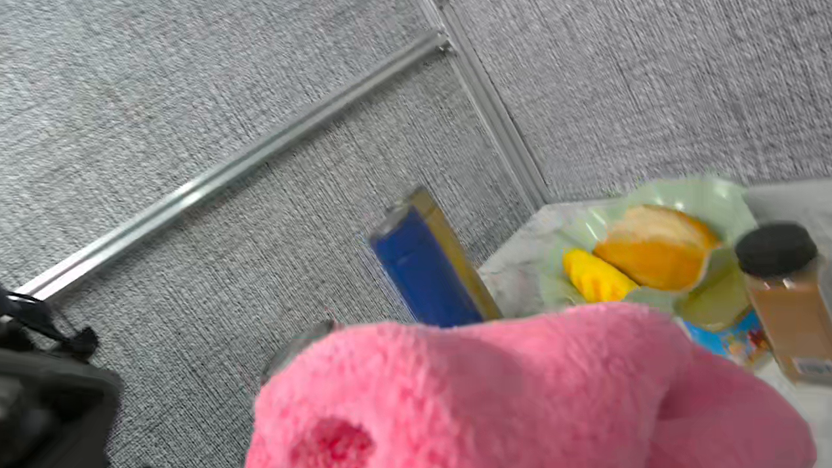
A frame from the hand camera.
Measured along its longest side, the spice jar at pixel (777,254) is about 11.5 centimeters.
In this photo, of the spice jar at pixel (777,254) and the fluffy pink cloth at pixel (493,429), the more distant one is the spice jar.
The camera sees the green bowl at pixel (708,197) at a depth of 49.0 centimeters.
